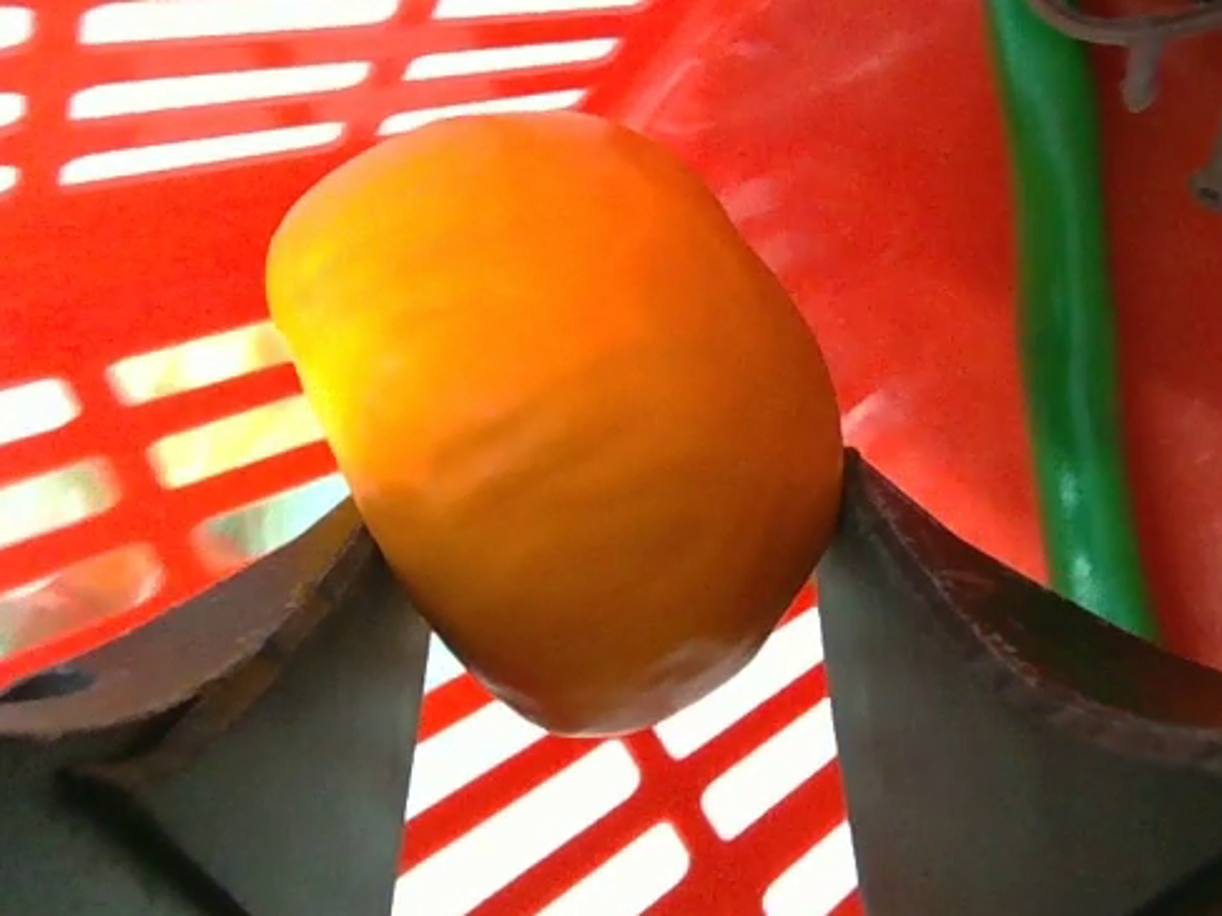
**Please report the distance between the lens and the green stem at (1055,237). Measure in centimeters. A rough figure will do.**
The depth is 15 cm.

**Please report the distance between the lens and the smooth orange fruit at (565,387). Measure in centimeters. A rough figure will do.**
The depth is 10 cm.

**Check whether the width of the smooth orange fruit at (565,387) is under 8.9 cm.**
Yes

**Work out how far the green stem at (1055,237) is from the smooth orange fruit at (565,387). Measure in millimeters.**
Somewhere around 83 mm.

